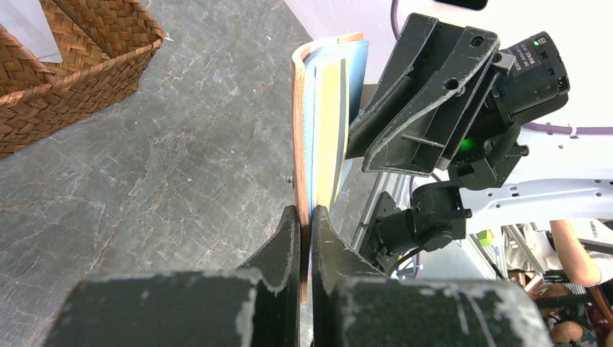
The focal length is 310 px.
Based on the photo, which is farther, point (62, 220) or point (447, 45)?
point (62, 220)

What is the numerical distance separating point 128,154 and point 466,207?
41.1 cm

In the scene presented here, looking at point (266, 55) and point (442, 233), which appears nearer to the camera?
point (442, 233)

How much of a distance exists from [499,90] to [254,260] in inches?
10.73

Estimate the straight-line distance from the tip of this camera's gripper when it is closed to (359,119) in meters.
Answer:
0.070

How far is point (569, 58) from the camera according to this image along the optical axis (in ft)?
1.831

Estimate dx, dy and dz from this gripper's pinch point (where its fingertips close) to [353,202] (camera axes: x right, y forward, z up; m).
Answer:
(0.071, 0.374, -0.028)

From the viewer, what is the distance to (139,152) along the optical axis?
29.7cm

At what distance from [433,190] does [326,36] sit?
0.428m

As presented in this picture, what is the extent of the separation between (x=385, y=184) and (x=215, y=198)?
384 millimetres

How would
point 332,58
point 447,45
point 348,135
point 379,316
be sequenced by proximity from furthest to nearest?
point 447,45 > point 348,135 > point 332,58 > point 379,316

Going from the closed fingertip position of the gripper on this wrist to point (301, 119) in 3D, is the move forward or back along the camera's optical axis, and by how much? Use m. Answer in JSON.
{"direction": "back", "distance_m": 0.043}

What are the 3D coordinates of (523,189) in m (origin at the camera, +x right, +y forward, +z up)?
(0.276, 0.405, -0.019)

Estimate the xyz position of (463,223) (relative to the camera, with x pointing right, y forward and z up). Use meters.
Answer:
(0.205, 0.421, -0.067)

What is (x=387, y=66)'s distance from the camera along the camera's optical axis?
209 millimetres

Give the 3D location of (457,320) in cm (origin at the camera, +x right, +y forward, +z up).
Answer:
(1.4, 3.1, -1.4)

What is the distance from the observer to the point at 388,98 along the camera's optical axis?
0.197 m

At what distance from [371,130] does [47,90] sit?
7.97 inches

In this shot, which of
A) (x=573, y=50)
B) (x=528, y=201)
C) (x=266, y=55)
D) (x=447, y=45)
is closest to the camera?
(x=447, y=45)

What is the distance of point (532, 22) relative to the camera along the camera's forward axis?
0.546 meters

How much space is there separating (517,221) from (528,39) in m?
0.254

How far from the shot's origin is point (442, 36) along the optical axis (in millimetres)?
215

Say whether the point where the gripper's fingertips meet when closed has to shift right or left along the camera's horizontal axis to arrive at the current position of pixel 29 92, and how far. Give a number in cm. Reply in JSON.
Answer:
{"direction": "left", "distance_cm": 16.5}

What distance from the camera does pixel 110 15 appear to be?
283 millimetres

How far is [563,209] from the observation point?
0.387 metres

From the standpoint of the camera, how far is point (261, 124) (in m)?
0.439

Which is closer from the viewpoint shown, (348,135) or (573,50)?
(348,135)
